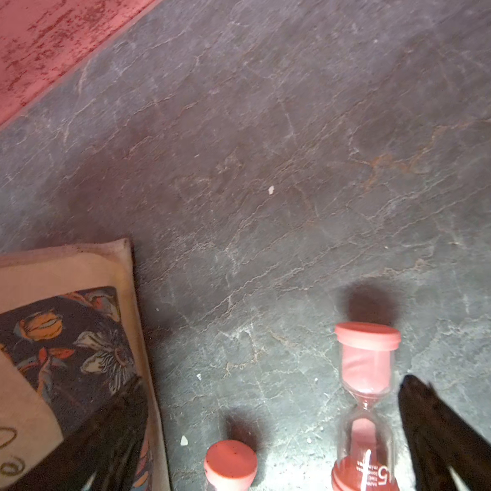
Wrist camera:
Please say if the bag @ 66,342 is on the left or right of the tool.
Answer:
Left
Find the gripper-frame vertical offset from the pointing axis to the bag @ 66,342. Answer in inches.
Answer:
Down by 3.2 in
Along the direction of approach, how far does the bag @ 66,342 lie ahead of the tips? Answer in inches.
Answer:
3.9 in
